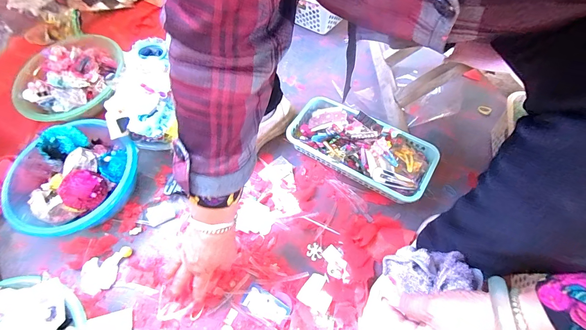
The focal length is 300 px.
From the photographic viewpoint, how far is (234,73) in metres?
0.285

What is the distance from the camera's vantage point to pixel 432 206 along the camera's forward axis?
0.546 m

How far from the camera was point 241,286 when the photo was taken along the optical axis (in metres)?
0.494

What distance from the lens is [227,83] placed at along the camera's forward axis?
286mm

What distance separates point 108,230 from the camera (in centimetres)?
55.0

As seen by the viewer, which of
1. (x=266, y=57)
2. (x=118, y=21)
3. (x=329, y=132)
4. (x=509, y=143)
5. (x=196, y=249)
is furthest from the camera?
(x=118, y=21)

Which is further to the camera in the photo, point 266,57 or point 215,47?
point 266,57

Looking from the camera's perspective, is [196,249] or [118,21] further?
[118,21]

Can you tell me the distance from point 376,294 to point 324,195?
18.6cm

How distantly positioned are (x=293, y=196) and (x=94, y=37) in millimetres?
628

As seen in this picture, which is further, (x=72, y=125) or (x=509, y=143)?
(x=72, y=125)

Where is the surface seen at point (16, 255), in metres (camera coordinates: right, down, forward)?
(-0.509, 0.166, 0.556)

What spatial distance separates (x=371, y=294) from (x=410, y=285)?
15.4 centimetres

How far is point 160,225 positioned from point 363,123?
0.423m

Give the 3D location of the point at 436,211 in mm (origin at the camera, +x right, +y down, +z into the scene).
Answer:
(256, 83, 540)

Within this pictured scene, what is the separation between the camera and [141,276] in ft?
1.660

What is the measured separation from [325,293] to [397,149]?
0.905 feet

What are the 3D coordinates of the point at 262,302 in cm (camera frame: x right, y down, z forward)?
(-4.8, 21.8, 47.8)

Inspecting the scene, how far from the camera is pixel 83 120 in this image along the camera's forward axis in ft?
1.960

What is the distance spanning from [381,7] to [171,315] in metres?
0.504

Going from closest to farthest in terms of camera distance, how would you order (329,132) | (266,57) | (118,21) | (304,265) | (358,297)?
(266,57) → (358,297) → (304,265) → (329,132) → (118,21)

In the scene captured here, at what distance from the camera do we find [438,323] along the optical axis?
0.275 m

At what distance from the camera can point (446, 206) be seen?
1.777ft
